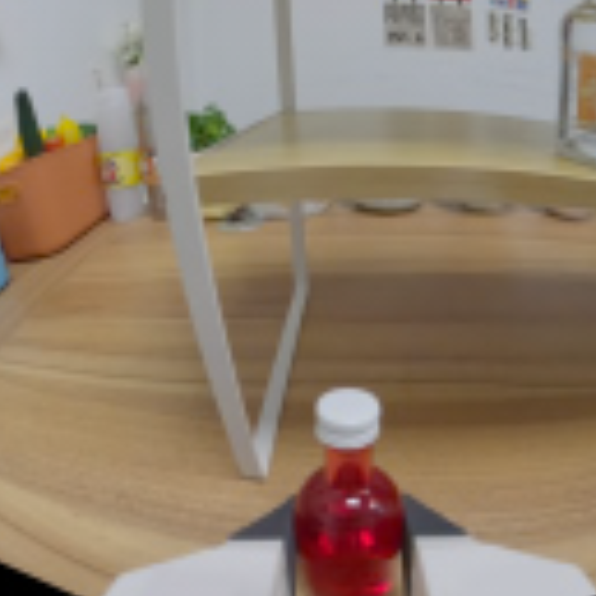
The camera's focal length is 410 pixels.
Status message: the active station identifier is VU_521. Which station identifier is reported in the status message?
The reported station identifier is VU_521.
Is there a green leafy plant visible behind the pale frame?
Yes, there is.
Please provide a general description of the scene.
A gripper at the bottom of the view holds a small bottle of red liquid above a wood-grain surface. A raised wooden shelf with a pale frame stands ahead, with a clear glass bottle on it at the right. An orange container of colorful items and a clear bottle with a yellow label appear at the left, against a white wall.
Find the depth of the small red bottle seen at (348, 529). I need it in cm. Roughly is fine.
10
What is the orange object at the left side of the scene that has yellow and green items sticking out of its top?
An orange bin or basket
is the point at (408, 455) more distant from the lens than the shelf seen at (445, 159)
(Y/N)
Y
